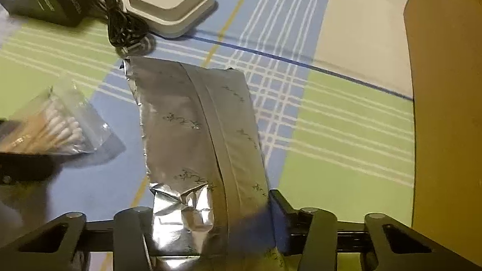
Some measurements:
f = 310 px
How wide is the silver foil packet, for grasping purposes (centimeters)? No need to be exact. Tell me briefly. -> About 5 centimeters.
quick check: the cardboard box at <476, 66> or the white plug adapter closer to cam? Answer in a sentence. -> The cardboard box is nearer the lens.
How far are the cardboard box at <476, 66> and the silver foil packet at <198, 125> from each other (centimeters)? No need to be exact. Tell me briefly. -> Around 15 centimeters.
